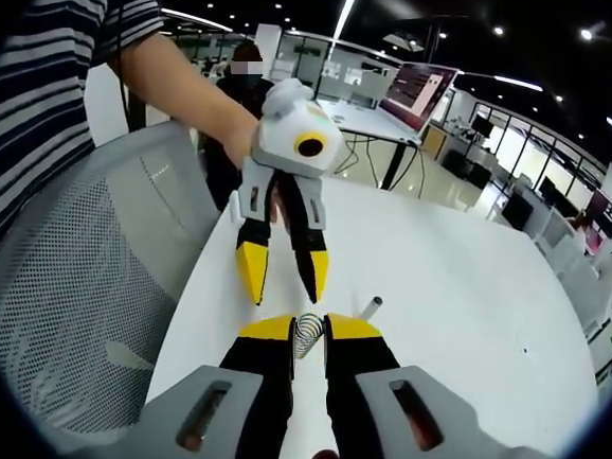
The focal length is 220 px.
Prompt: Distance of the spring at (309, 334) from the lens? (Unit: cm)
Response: 11.8

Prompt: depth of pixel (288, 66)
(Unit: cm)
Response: 416.4

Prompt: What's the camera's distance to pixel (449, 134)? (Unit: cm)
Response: 379.1

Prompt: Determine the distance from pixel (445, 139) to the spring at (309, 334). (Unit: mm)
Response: 5161

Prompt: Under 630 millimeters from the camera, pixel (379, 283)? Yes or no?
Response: yes

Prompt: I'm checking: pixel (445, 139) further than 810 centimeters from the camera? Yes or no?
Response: no

